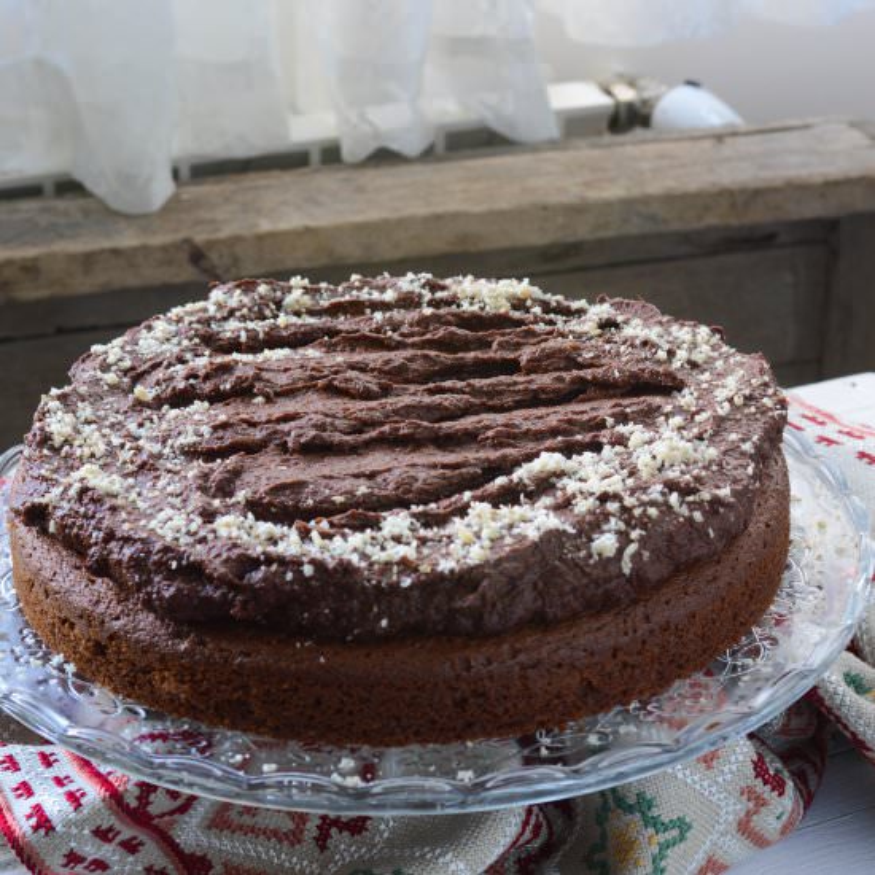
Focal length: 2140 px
dist the cake base layer at column 404, row 668 to the spot at pixel column 506, row 602? Reply in plain English. Close to 3.6 cm.
Give me the range from the camera to the spot at pixel column 373, row 433. Reply in plain English. The camera is 71.2 cm from the spot at pixel column 373, row 433.
From this vantage point, how far off is the cake base layer? Reply in plain English. I'd say 63.9 cm.
For this image, determine the depth of the round cake at column 404, row 509. Reply in plain English. 67.2 cm.
How far does the camera sit from the spot at pixel column 377, row 506? Reply in plain English. Around 67.4 cm.
In this picture, how far from the camera is the spot at pixel column 441, row 516? Reply in plain English. Close to 66.4 cm.
Estimate depth: the spot at pixel column 506, row 602. Reply in plain English. Depth: 63.8 cm.
What's the length of the vector from the spot at pixel column 377, row 506 to the round cake at column 404, row 509? Reply in plain English. Close to 0.9 cm.
